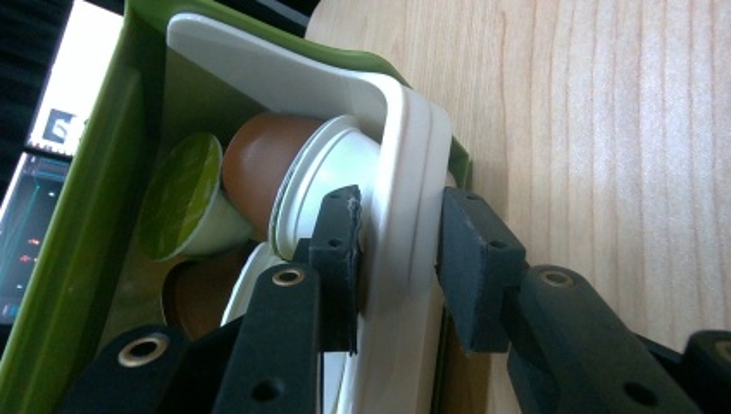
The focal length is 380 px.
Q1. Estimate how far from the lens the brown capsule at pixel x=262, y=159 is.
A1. 10.9cm

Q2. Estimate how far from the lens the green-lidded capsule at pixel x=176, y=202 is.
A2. 14.0cm

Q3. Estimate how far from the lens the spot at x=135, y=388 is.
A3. 4.9cm

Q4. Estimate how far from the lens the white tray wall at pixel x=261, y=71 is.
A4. 11.6cm

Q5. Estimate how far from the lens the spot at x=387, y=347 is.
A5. 8.2cm

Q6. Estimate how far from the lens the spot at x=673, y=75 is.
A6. 10.1cm

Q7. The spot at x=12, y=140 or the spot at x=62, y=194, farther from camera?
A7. the spot at x=12, y=140

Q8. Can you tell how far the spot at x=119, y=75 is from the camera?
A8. 10.1cm

